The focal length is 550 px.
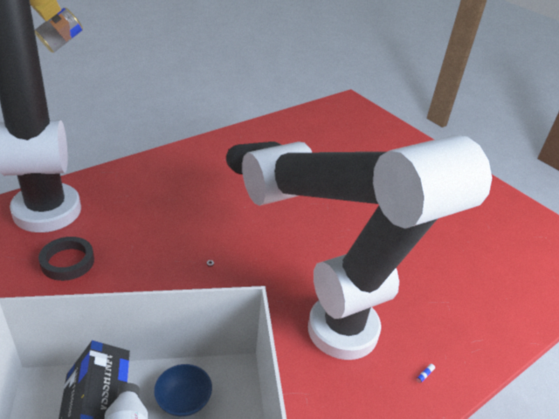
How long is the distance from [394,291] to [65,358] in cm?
55.9

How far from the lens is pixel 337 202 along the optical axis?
1330 millimetres

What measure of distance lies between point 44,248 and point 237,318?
0.457 meters

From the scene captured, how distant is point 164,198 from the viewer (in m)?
1.285

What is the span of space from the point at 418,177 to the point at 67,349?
0.626 meters

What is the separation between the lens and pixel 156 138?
8.949 feet

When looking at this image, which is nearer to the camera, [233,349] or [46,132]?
[233,349]

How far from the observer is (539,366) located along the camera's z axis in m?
1.846

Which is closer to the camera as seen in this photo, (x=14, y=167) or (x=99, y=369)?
(x=99, y=369)

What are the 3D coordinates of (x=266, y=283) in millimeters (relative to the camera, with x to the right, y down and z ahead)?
(-26, 149, 1104)

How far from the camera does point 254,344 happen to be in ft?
3.120

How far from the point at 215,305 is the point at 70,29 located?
100.2 cm

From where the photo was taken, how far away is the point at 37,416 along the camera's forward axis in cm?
84.0

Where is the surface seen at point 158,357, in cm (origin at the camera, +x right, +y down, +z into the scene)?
(-20.8, 25.4, 93.7)

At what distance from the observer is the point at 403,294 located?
43.81 inches

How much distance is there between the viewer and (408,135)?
1610 mm
